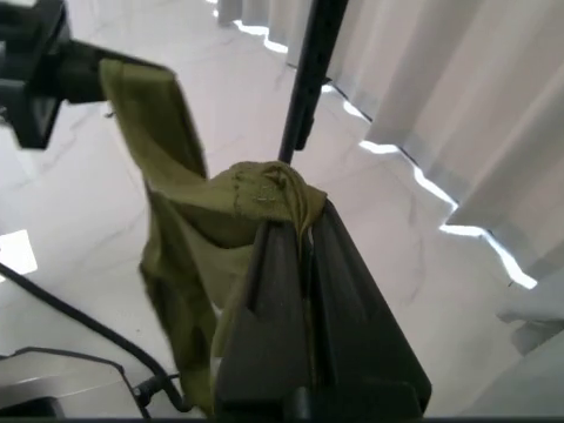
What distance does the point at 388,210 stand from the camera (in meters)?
1.22

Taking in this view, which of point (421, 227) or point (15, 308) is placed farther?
point (421, 227)

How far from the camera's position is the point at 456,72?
111.1 centimetres

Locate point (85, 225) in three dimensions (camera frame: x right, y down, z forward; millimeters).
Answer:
(-526, 36, 993)

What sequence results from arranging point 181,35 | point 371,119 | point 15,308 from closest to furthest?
point 15,308, point 371,119, point 181,35

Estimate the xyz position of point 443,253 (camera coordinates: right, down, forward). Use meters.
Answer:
(0.479, 0.124, 1.154)

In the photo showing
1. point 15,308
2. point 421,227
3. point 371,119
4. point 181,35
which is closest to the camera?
point 15,308

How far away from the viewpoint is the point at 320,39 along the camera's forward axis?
0.52 metres

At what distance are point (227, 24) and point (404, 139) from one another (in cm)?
101.8

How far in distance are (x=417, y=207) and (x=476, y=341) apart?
435 mm

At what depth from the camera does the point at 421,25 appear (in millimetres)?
1095

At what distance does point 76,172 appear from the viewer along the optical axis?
109.5 cm

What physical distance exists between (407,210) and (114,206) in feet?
2.91

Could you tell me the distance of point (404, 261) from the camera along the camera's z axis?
1.11 metres

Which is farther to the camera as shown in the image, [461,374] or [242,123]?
[242,123]

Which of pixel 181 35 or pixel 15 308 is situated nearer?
pixel 15 308

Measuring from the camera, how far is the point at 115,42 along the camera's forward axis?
5.118 feet

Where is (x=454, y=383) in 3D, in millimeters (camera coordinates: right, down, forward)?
(409, 410, 919)

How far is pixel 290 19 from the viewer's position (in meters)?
1.53

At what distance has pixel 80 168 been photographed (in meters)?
1.11

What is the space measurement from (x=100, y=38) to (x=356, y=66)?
1066 millimetres

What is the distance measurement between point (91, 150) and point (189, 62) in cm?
61.2

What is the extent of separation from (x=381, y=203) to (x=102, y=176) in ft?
2.83
